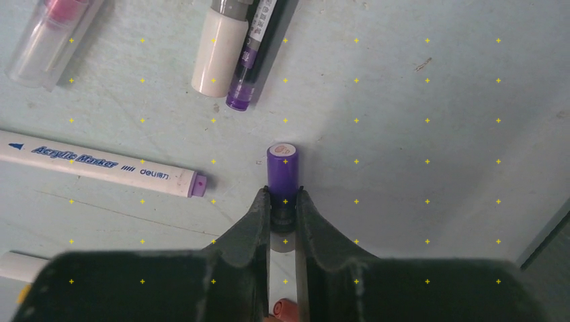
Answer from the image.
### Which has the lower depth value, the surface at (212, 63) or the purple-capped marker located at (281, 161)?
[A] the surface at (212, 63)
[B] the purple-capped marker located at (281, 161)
A

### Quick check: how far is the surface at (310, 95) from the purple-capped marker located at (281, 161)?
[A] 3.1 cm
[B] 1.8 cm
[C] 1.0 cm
A

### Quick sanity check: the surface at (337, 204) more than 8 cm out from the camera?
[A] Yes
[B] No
A

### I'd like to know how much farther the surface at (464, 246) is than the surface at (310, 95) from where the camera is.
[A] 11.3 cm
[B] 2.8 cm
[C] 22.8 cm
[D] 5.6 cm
D

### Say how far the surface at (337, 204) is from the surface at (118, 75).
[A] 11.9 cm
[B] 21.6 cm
A

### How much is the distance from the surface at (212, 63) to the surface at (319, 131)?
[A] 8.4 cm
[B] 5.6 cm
B

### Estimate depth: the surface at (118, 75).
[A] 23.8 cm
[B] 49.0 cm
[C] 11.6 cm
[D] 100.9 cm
C

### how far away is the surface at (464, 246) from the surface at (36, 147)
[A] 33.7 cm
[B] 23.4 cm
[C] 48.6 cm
B

